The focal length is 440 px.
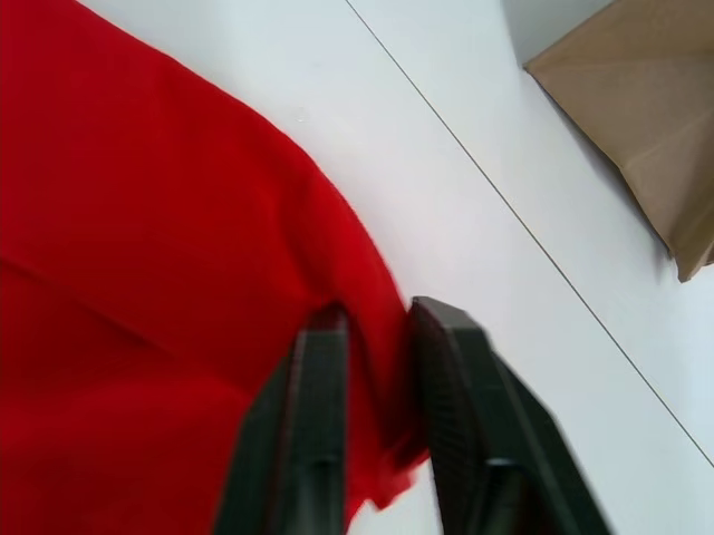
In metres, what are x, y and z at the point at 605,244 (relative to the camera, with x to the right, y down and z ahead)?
(0.091, -0.007, 0.158)

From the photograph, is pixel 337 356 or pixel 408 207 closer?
pixel 337 356

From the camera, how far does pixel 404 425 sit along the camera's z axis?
3.24 inches

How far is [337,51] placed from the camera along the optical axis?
5.73 inches

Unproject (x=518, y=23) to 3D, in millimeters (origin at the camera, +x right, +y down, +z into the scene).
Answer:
(63, -94, 169)

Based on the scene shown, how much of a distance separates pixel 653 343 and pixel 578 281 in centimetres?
3.6

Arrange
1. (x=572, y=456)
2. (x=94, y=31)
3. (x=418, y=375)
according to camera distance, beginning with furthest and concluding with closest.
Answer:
(x=94, y=31), (x=418, y=375), (x=572, y=456)

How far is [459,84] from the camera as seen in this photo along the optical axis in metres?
0.157

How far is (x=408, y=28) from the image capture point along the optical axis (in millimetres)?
157

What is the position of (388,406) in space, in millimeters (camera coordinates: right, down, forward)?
(6, 27, 82)

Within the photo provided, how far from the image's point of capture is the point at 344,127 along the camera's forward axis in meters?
0.137

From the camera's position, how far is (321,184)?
12.5 centimetres

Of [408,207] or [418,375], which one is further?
[408,207]

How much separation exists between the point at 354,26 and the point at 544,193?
0.089m

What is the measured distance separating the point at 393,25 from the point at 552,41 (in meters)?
0.067

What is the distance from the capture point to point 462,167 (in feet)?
0.492

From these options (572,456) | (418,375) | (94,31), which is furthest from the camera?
(94,31)

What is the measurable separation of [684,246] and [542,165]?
65 millimetres

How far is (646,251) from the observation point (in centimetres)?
16.2

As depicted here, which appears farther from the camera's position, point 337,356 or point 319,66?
point 319,66

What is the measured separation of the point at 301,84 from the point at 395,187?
1.72 inches

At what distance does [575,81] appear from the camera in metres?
0.170

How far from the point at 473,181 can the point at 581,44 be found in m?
0.073
